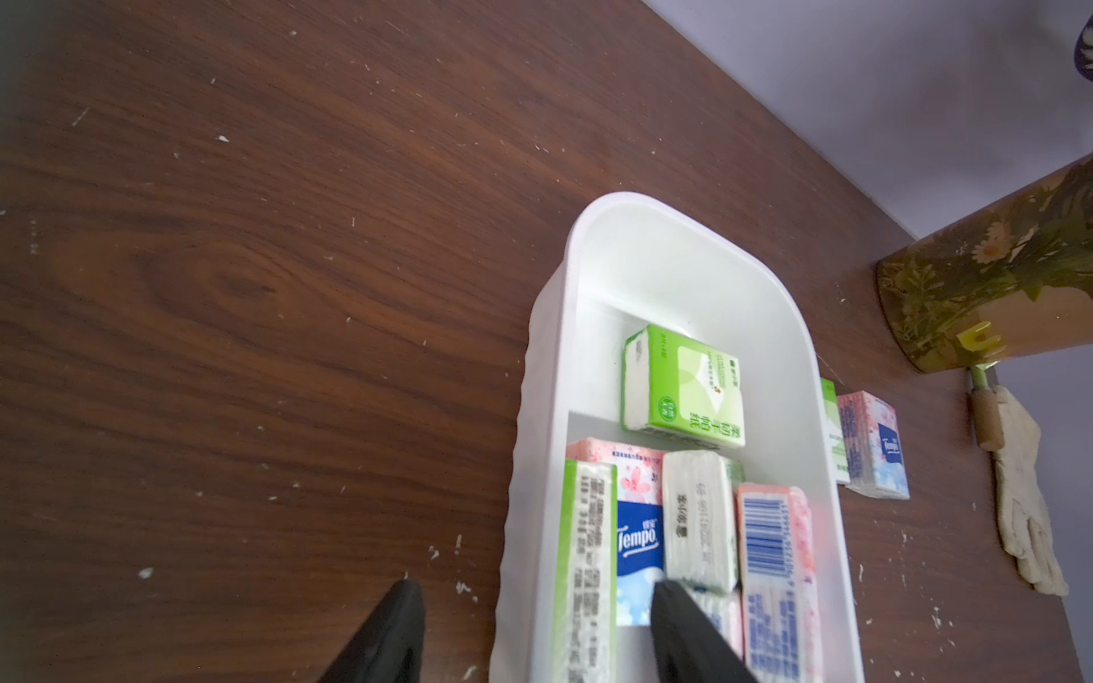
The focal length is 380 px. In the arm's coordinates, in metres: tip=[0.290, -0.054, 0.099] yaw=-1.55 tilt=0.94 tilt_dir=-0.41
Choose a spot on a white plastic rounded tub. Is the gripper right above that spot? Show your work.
White plastic rounded tub: at (646, 268)
Spot straight below the gripper: (452, 560)
Offset right in the picture ≈ 0.088 m
Offset up in the picture ≈ 0.138 m
Picture right, in the arm's axes = (cos(yaw), sin(yaw)) = (cos(-1.55), sin(-1.55)) = (0.021, -1.000)
Picture up, in the arm's axes = (-sin(yaw), cos(yaw)) = (1.000, 0.021)
Move = offset right × picture right + offset up × picture up = 0.088 × (0.021, -1.000) + 0.138 × (1.000, 0.021) = (0.140, -0.085) m
Goal = tip + move = (0.290, -0.054) + (0.140, -0.085) = (0.430, -0.139) m
Length of the move = √(0.140² + (-0.085)²) = 0.164 m
Lined up (within 0.02 m)? 0.164 ≥ 0.02, so no
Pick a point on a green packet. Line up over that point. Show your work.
Green packet: at (681, 380)
Spot straight below the gripper: (452, 560)
Offset right in the picture ≈ 0.107 m
Offset up in the picture ≈ 0.081 m
Picture right, in the arm's axes = (cos(yaw), sin(yaw)) = (cos(-1.55), sin(-1.55)) = (0.021, -1.000)
Picture up, in the arm's axes = (-sin(yaw), cos(yaw)) = (1.000, 0.021)
Move = offset right × picture right + offset up × picture up = 0.107 × (0.021, -1.000) + 0.081 × (1.000, 0.021) = (0.083, -0.105) m
Goal = tip + move = (0.290, -0.054) + (0.083, -0.105) = (0.373, -0.159) m
Length of the move = √(0.083² + (-0.105)²) = 0.134 m
Lined up already (within 0.02 m)? 0.134 ≥ 0.02, so no
